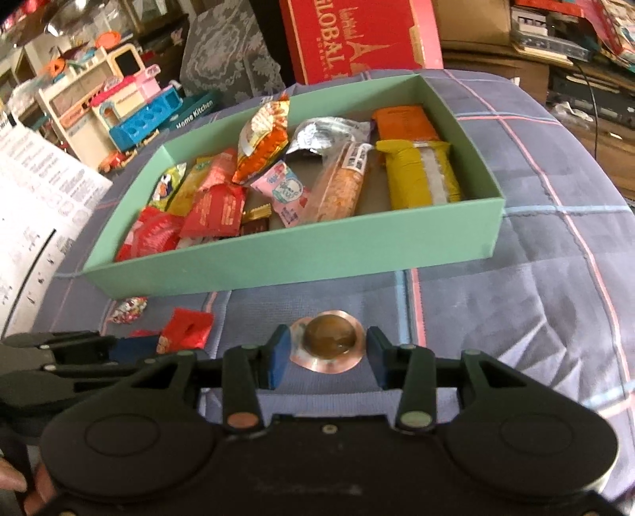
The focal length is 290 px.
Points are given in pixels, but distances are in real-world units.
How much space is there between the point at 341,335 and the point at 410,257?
8.9 centimetres

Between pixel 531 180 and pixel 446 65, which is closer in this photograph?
pixel 531 180

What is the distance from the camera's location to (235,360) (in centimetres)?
8.0

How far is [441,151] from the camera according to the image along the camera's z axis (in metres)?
0.224

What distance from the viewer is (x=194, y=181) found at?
34.0cm

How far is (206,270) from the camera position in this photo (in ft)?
0.708

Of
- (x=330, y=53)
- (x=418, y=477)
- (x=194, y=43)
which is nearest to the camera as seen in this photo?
(x=418, y=477)

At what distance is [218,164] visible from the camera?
1.097ft

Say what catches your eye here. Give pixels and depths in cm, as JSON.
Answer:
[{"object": "round jelly cup", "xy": [327, 341], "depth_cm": 13.1}, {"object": "plaid cloth", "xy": [516, 298], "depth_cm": 16.9}]

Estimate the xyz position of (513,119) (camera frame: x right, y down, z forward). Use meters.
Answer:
(0.241, -0.185, 0.295)

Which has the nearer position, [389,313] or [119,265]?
[389,313]

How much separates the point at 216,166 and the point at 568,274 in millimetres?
378

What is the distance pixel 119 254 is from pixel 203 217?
11.8 centimetres

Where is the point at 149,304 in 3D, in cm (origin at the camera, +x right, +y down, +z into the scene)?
(-17.8, 4.3, 25.2)

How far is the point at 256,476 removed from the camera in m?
0.040

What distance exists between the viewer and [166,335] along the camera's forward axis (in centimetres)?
19.1

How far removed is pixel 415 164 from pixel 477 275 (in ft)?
0.326

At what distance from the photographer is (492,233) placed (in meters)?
0.174
